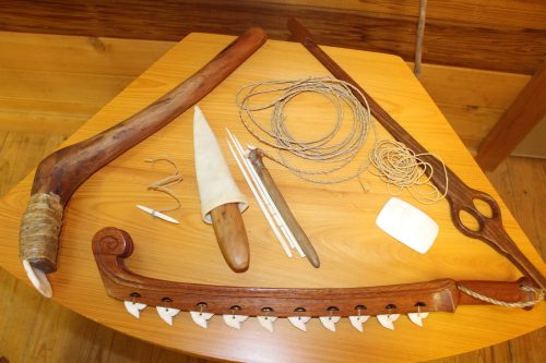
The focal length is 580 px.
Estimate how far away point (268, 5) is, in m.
1.054
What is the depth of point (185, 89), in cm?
86.9
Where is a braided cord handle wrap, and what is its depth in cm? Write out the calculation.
Pixel: (42, 231)
Opposite edges: (38, 267), (44, 193)
Span in the image = sqrt((44 - 38)^2 + (267 - 193)^2) = 74 px
Real span: about 9.5 cm
Distance = focal length * real span / span in the image = 580 * 9.5 / 74 = 74.5 cm
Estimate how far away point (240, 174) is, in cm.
83.8
